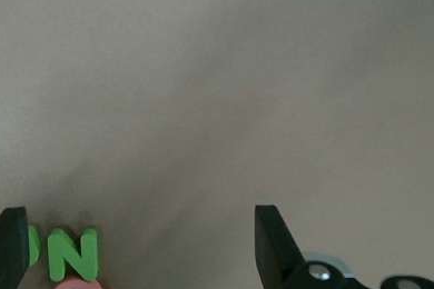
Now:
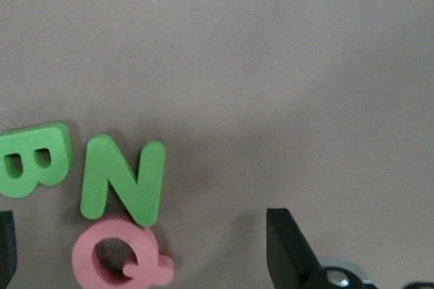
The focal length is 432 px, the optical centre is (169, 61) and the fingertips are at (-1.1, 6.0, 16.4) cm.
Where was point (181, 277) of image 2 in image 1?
out of view
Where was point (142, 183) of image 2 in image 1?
[85, 256]
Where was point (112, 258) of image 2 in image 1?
out of view
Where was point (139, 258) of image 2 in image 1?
out of view
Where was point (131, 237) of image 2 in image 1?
[84, 288]
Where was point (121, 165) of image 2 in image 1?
[70, 247]
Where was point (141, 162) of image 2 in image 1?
[82, 244]
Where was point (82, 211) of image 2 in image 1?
[51, 277]
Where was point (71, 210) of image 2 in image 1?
[44, 277]
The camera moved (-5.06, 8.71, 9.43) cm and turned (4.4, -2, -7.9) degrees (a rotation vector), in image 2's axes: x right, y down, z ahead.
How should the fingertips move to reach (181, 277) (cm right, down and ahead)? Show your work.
In image 1: out of view, so can't triangulate
Depth ≈ 17.2 cm
Right of the camera = (x - centre x) · depth / focal length = (181 - 169) · 17.2 / 432 = 0.5 cm
Down from the camera = (y - centre y) · depth / focal length = (277 - 61) · 17.2 / 432 = 8.6 cm
Offset = (right, down, depth) - fingertips = (0.5, 8.6, 17.2) - (-1.1, 6.0, 16.4) = (1.6, 2.6, 0.8) cm
Between the fingers? no
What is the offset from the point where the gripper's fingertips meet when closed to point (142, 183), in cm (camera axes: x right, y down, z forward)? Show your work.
In image 1: (85, 256)
Lens distortion: small
Corrected for the turn = (85, 256) rotated by (-4.4, 2, 7.9) degrees = (69, 283)
Parallax in y = 283 - 183 = 100 px
Pixels from centre = 283 - 61 = 222 px
Depth = (focal length · move down - pixels from centre · move ahead) / parallax = (432 · 8.71 - 222 · 9.43) / 100 = (3762.72 - 2093.46) / 100 = 1669.26 / 100 = 16.7 cm
Right of the camera = (x - centre x) · depth / focal length = (142 - 169) · 16.7 / 432 = -1.0 cm
Down from the camera = (y - centre y) · depth / focal length = (183 - 61) · 16.7 / 432 = 4.7 cm
Offset = (right, down, depth) - fingertips = (-1.0, 4.7, 16.7) - (-1.1, 6.0, 16.4) = (0.1, -1.3, 0.3) cm
Between the fingers? maybe
